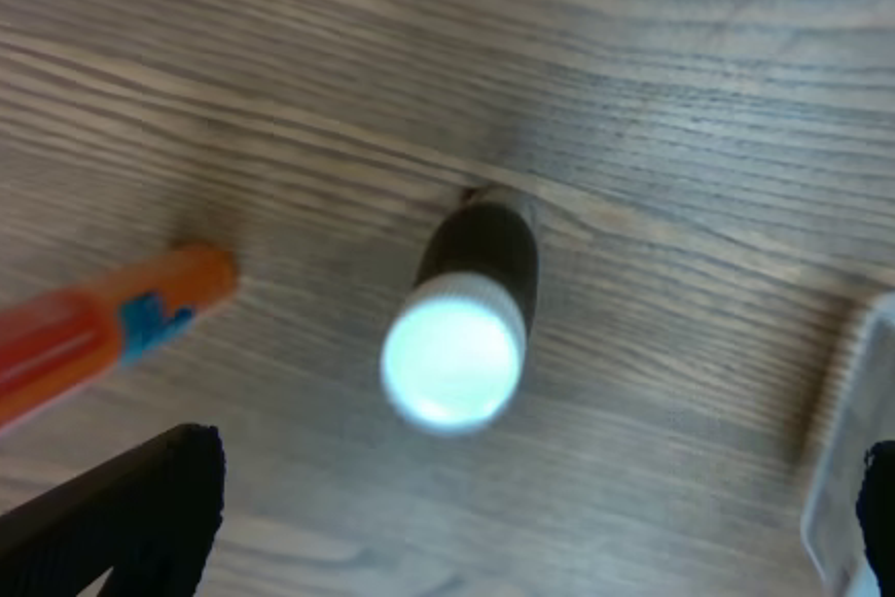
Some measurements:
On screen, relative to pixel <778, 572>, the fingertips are higher.
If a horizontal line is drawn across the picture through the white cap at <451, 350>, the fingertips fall below it.
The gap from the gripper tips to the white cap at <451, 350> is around 5 centimetres.
